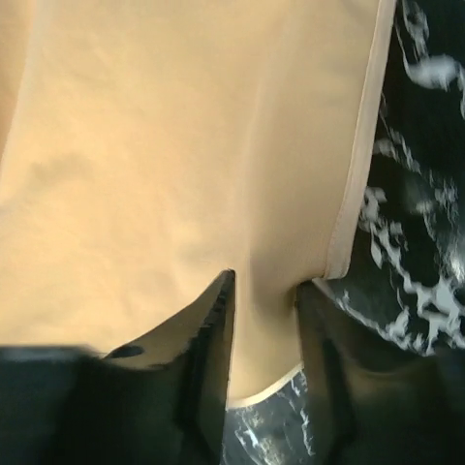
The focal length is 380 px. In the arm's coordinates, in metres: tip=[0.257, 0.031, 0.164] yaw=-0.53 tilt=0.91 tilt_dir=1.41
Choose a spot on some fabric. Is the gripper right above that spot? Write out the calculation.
Fabric: at (150, 145)
Spot straight below the gripper: (352, 254)
Gap right in the picture ≈ -0.117 m
Gap up in the picture ≈ 0.077 m
Picture right, in the arm's axes = (cos(yaw), sin(yaw)) = (cos(-0.53), sin(-0.53)) = (0.863, -0.506)
Picture up, in the arm's axes = (-sin(yaw), cos(yaw)) = (0.506, 0.863)
Move = gap right · picture right + gap up · picture up = -0.117 · (0.863, -0.506) + 0.077 · (0.506, 0.863) = (-0.062, 0.126) m
Target = tip + move = (0.257, 0.031) + (-0.062, 0.126) = (0.195, 0.157) m
Length of the move = √((-0.062)² + 0.126²) = 0.140 m
Lined up (within 0.02 m)? 0.140 ≥ 0.02, so no
